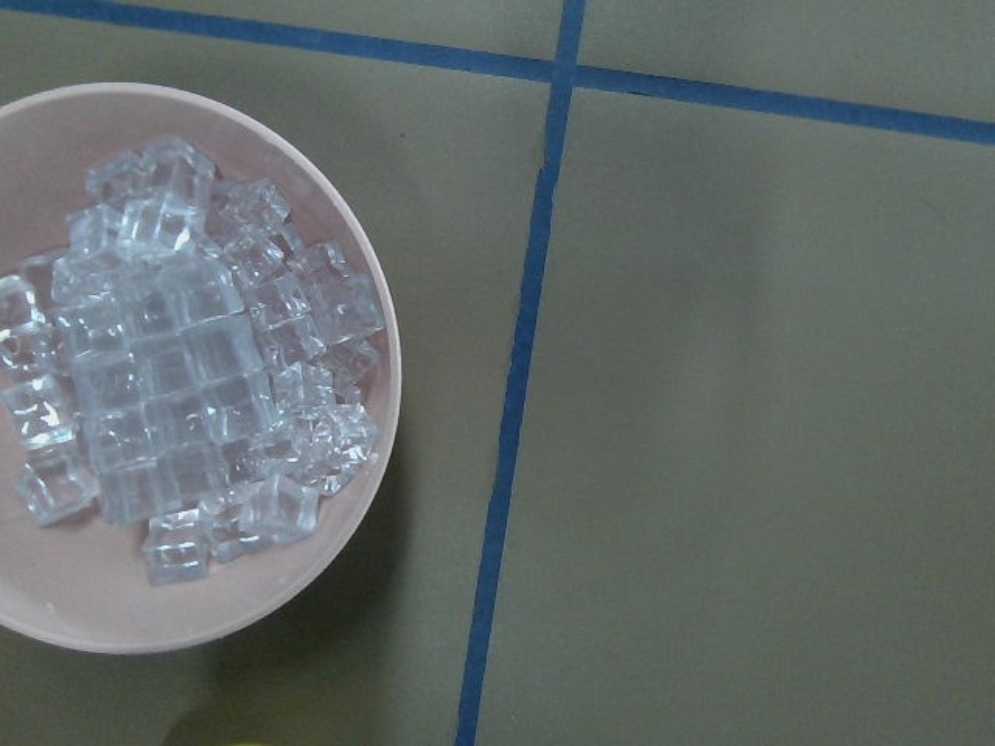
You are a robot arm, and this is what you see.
- the ice at pixel <174, 547> measured width: 2.7 centimeters
